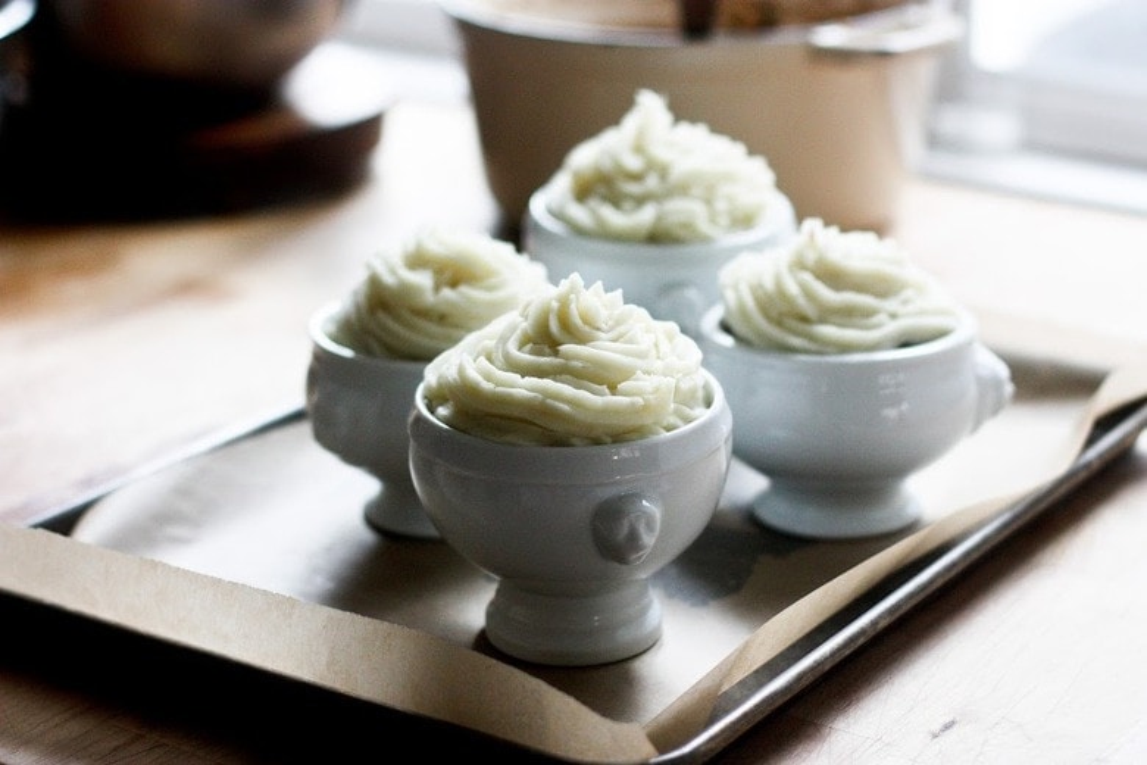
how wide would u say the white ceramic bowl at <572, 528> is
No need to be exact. 9 centimetres
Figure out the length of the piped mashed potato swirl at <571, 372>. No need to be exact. 9 centimetres
